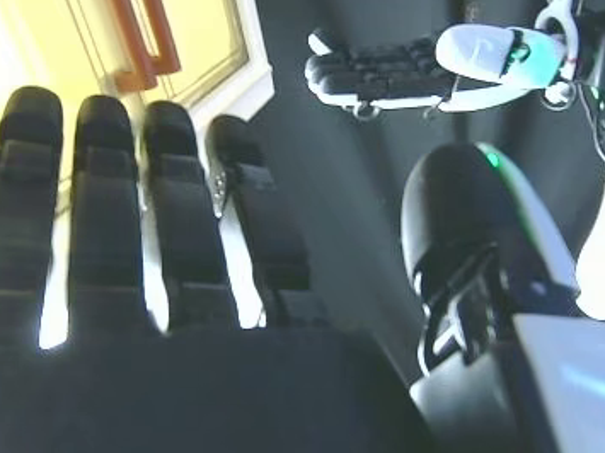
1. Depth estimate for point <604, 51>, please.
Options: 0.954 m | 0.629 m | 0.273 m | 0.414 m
0.414 m
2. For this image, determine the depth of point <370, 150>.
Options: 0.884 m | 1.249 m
0.884 m
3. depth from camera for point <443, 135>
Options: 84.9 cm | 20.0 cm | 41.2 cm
84.9 cm
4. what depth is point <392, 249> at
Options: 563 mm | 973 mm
973 mm
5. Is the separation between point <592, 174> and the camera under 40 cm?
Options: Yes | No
No
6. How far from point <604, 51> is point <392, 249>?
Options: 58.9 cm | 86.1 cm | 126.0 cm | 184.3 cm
58.9 cm
